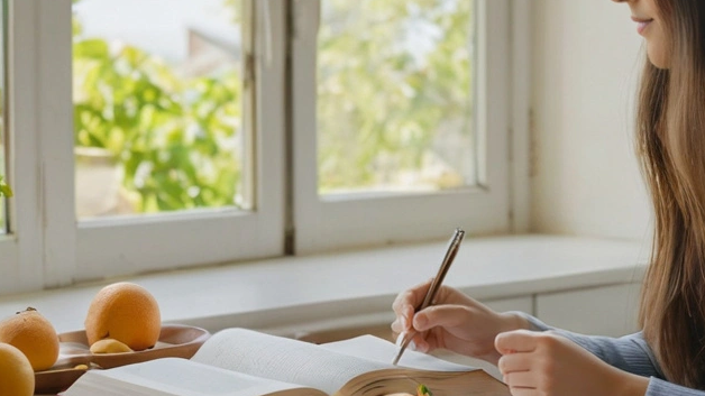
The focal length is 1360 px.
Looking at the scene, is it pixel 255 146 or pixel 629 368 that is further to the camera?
pixel 255 146

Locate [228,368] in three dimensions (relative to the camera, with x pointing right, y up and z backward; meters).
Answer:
(-0.13, -0.18, -1.44)

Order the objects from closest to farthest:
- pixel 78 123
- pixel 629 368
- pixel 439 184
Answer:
pixel 629 368 < pixel 78 123 < pixel 439 184

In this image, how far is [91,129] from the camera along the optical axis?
2.36 meters

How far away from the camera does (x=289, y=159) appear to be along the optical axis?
259 centimetres

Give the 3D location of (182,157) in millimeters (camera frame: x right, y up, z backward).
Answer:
(-305, 74, -2478)

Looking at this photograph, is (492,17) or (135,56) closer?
(135,56)

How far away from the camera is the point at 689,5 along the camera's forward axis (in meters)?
1.42

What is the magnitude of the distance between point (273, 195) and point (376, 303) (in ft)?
1.66

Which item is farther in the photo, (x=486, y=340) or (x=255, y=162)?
(x=255, y=162)

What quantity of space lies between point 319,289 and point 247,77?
536 mm

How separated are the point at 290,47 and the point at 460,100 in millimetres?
462

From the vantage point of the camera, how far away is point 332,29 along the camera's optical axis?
2.64 metres

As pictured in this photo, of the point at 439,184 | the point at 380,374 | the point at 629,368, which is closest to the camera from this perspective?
the point at 380,374

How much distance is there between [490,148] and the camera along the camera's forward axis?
2.88 metres

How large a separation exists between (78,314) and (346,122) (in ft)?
2.66

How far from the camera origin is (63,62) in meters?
2.27

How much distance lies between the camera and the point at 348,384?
1305mm

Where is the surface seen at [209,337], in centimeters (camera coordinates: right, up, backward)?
(-17, -16, -162)

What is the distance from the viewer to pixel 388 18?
2725 millimetres

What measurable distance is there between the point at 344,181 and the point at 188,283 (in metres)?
0.50

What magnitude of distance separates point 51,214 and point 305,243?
1.71 feet

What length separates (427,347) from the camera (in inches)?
60.5
